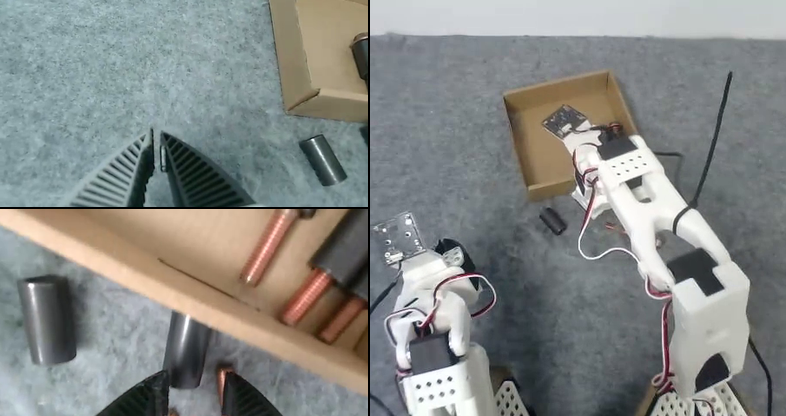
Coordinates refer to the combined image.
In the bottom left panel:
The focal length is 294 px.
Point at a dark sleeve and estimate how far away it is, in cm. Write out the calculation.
Pixel: (187, 350)
Edges: (165, 348), (205, 354)
Span in pixels = √((205 - 165)² + (354 - 348)²) = 40 px
Physical span ≈ 1.9 cm
Distance = focal length × physical span / span in pixels = 294 × 1.9 / 40 = 14.0 cm
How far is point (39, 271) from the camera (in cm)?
13.3
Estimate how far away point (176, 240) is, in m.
0.131
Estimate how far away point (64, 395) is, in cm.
14.9
